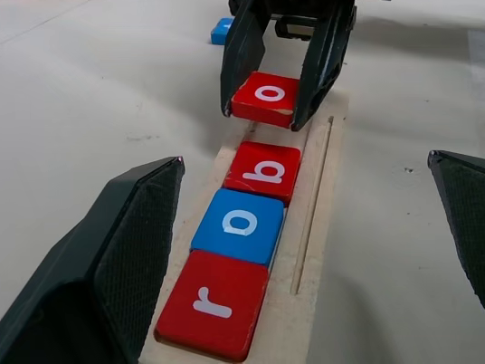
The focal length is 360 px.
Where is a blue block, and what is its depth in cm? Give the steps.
Pixel: (241, 225)
Edge pixels: (203, 217), (278, 234)
Size in the image = √((278 - 203)² + (234 - 217)²) = 77 px
True size ≈ 2.8 cm
Depth = focal length × true size / size in the image = 360 × 2.8 / 77 = 13.1 cm
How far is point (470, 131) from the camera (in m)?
0.19
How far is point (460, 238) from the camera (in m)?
0.09
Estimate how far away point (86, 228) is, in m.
0.06
